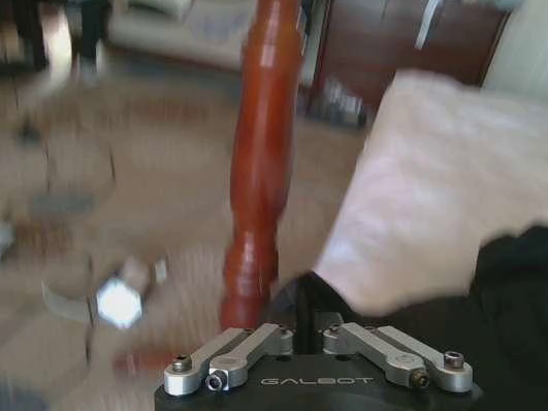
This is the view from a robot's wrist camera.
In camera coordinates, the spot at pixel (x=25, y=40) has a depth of 3.1m.
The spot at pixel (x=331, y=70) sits 3.0m from the camera.
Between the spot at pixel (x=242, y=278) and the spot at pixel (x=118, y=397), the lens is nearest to the spot at pixel (x=242, y=278).
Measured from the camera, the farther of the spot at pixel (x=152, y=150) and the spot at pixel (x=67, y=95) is the spot at pixel (x=67, y=95).
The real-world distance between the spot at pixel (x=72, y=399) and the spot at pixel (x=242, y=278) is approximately 0.6m.
